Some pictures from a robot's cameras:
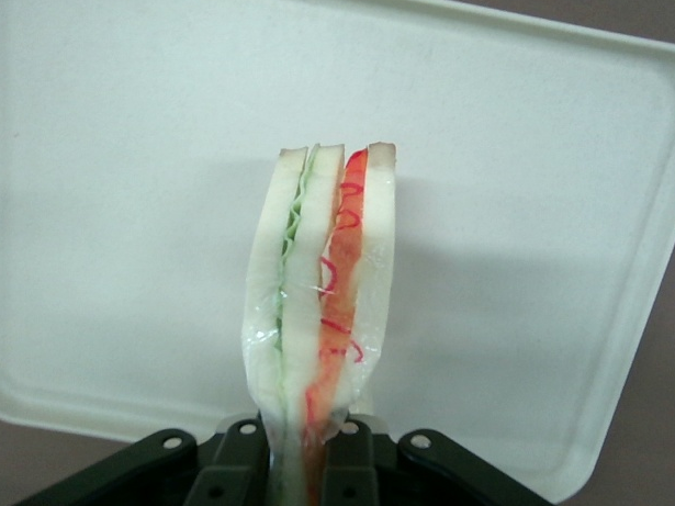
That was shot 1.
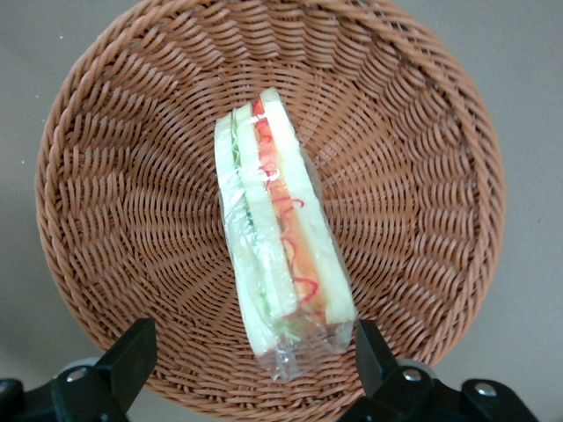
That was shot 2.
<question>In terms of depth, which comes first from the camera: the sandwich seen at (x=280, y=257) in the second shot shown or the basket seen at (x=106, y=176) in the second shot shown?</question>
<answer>sandwich</answer>
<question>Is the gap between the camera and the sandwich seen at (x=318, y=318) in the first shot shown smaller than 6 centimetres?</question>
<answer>Nope</answer>
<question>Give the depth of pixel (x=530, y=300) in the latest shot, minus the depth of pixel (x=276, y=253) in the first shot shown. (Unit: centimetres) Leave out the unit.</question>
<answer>14.8</answer>
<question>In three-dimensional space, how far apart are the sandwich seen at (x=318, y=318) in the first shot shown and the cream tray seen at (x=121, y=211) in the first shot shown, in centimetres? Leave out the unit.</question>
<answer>17.1</answer>
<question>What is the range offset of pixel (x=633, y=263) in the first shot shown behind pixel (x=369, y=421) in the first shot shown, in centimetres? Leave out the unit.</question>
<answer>10.5</answer>
